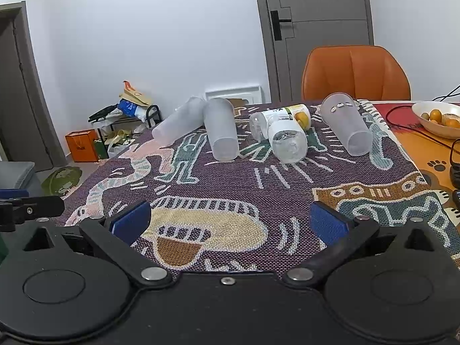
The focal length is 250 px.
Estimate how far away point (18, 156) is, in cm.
244.7
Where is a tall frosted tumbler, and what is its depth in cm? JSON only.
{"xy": [219, 121], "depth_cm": 53.6}
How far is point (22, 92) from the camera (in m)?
2.143
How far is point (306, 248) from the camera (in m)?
0.262
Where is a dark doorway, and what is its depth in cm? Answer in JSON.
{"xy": [17, 114], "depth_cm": 223.2}
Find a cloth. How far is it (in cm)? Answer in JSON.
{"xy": [238, 214], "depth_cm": 34.2}
